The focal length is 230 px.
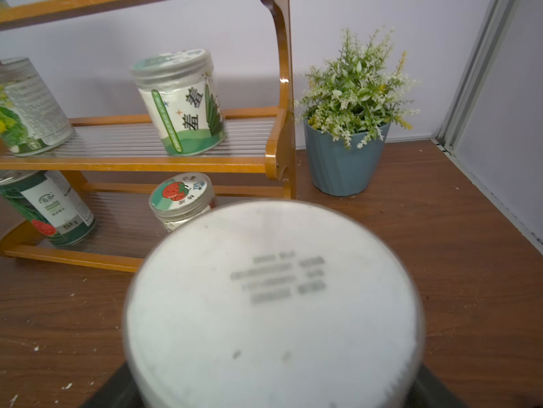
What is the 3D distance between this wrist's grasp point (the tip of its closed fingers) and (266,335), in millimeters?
43

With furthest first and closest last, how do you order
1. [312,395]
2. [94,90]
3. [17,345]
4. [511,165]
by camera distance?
[94,90] > [511,165] > [17,345] > [312,395]

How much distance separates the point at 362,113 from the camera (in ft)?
1.082

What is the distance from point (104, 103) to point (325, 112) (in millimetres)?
528

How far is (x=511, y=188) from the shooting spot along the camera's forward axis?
1.369 feet

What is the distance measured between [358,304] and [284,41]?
0.267 m

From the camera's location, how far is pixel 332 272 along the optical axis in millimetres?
71

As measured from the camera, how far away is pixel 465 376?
8.70 inches

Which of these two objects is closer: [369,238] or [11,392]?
[369,238]

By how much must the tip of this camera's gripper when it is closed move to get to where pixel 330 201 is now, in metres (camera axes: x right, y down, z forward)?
(0.110, -0.056, 0.322)

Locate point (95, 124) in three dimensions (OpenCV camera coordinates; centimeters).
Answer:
(-30.2, -12.7, 37.8)

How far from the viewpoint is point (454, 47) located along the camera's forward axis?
45.9cm

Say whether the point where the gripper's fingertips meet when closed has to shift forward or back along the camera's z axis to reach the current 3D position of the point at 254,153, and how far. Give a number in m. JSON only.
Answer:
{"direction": "forward", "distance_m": 0.160}

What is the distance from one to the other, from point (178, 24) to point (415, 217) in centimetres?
53.6

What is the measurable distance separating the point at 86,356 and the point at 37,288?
17.0 cm

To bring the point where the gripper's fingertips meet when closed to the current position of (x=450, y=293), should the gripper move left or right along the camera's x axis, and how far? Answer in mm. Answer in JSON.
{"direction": "right", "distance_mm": 215}

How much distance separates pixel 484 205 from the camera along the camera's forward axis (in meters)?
0.372

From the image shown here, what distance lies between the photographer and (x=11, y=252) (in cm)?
36.4

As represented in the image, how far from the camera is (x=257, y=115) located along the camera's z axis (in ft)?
1.048

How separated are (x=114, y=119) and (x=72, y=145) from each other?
0.075 m

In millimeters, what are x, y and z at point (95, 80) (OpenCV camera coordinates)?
(-401, -262, 502)

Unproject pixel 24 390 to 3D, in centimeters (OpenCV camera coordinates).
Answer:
(-27.8, 19.5, 24.3)

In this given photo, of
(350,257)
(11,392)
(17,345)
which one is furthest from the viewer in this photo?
(17,345)

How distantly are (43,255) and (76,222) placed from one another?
0.066m

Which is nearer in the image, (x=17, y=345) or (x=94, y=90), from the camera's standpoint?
(x=17, y=345)

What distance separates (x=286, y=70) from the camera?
26.7 cm

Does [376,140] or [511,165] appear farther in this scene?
[511,165]
